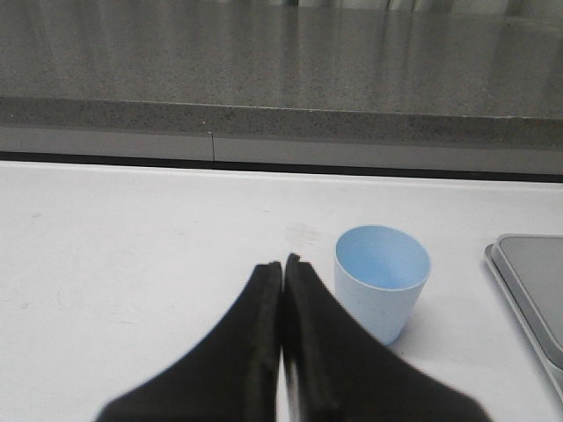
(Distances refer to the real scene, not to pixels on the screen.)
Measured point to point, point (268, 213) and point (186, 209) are 9.8 cm apart.
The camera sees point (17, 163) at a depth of 58.4 cm.
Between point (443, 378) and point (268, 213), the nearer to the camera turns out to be point (443, 378).
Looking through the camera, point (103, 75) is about 60.3 cm away.
